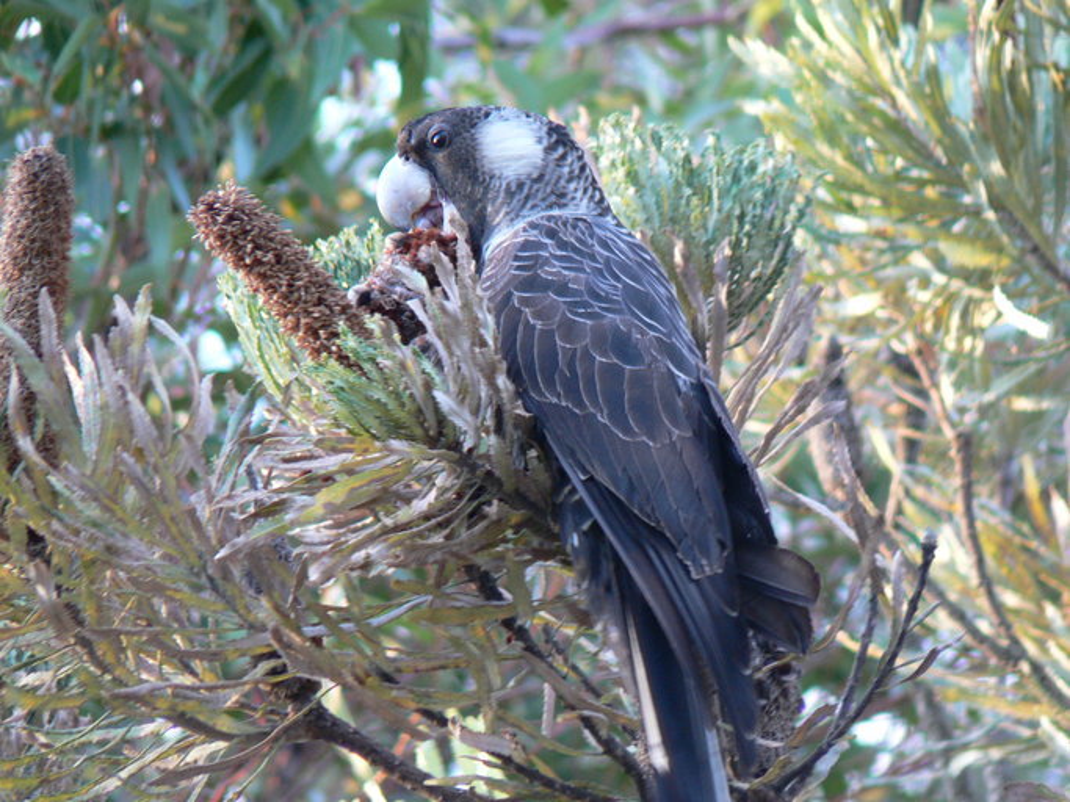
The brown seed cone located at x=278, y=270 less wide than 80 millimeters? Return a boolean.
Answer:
true
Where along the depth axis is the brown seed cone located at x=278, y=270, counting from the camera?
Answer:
1090 millimeters
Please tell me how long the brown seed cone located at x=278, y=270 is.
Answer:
130 millimeters
